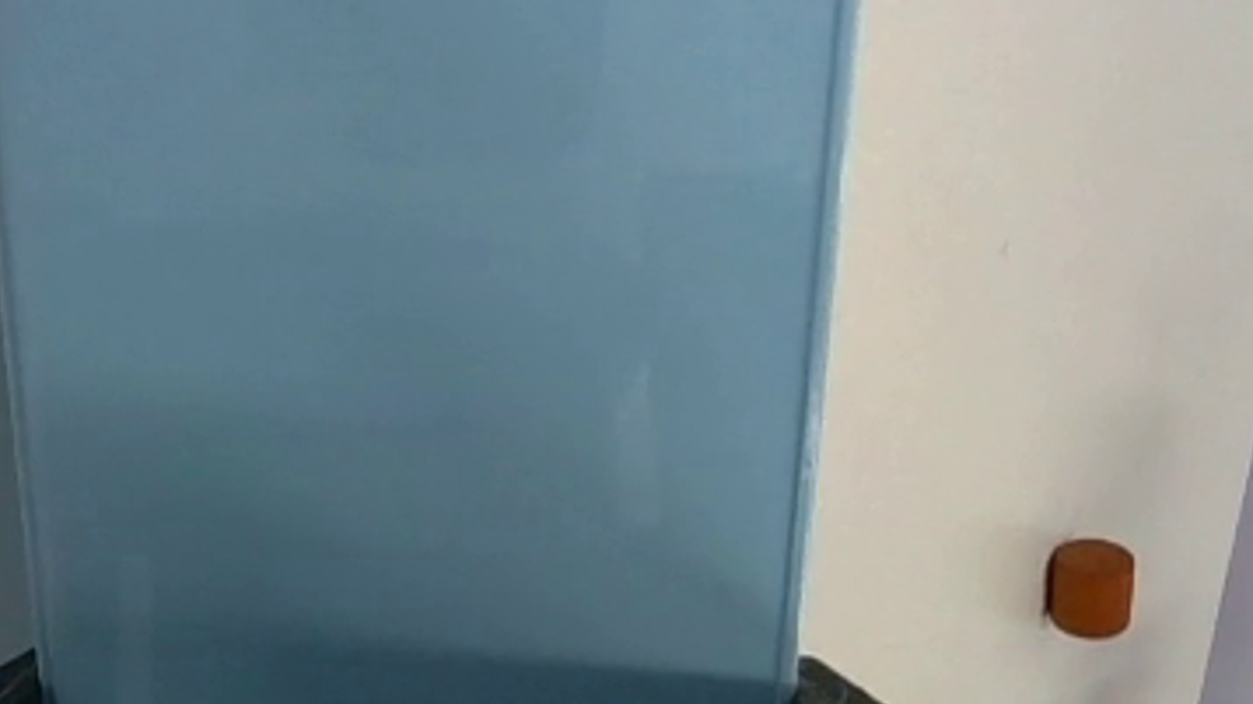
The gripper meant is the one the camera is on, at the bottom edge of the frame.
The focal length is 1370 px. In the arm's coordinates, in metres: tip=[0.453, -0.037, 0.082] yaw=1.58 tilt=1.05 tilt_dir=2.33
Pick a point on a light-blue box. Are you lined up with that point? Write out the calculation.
Light-blue box: pixel (421, 366)
Spot straight below the gripper: (424, 682)
Gap right in the image ~ -0.019 m
Gap up in the image ~ 0.038 m
Image right, in the arm's axes = (cos(yaw), sin(yaw)) = (cos(1.58), sin(1.58)) = (-0.009, 1.000)
Image up, in the arm's axes = (-sin(yaw), cos(yaw)) = (-1.000, -0.009)
Move = gap right * image right + gap up * image up = -0.019 * (-0.009, 1.000) + 0.038 * (-1.000, -0.009) = (-0.038, -0.019) m
Goal = tip + move = (0.453, -0.037) + (-0.038, -0.019) = (0.415, -0.056) m
Length of the move = sqrt((-0.038)**2 + (-0.019)**2) = 0.042 m
Lined up (within 0.02 m)? 0.042 >= 0.02, so no
